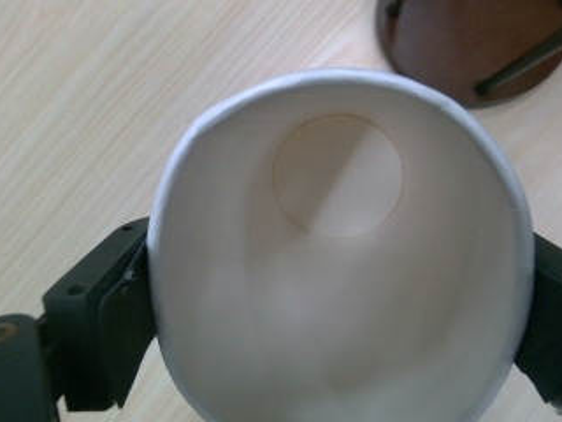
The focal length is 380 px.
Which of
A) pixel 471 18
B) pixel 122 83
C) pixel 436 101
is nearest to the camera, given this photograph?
pixel 436 101

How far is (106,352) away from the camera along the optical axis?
0.064m

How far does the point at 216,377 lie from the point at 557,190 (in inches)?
8.53

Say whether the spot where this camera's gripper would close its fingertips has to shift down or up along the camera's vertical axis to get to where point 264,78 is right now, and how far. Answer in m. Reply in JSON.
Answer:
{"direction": "up", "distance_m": 0.086}

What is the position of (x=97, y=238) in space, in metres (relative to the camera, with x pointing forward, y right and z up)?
(0.231, -0.112, -0.017)

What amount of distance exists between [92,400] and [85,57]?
0.747ft

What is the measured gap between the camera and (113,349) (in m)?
0.066

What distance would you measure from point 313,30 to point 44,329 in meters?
0.212

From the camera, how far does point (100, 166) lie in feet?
0.757

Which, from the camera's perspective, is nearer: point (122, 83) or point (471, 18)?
point (471, 18)

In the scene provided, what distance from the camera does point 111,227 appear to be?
23.0 cm

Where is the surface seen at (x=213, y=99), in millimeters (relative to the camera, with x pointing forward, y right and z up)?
(227, -40, 66)

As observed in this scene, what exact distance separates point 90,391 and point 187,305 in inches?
1.06

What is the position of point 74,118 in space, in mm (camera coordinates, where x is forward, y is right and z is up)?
(233, -127, 57)

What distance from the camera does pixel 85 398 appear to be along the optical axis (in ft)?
0.217

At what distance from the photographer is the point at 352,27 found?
0.730 feet

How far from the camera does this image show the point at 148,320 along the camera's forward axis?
8.0cm

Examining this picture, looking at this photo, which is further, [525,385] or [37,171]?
[37,171]

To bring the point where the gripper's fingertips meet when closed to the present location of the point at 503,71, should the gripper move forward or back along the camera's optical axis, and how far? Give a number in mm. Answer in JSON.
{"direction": "forward", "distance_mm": 64}

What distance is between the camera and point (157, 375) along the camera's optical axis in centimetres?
22.6

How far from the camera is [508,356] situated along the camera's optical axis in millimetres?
76

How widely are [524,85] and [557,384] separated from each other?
0.188m

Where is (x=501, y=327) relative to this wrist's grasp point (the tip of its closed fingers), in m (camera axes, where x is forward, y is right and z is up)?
(-0.036, 0.036, -0.016)

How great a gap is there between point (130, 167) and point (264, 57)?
104mm

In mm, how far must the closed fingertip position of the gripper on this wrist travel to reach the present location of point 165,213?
50

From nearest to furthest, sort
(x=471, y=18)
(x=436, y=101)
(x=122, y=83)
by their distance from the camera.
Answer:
(x=436, y=101)
(x=471, y=18)
(x=122, y=83)
